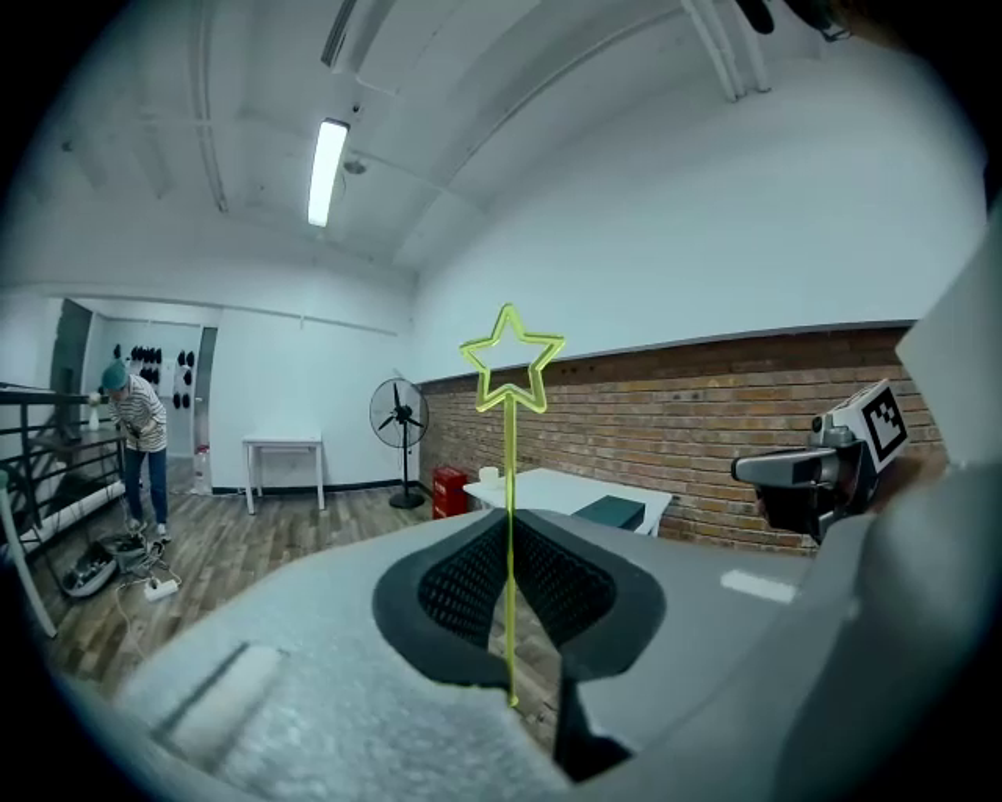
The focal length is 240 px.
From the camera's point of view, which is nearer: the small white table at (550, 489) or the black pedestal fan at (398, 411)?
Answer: The small white table is nearer.
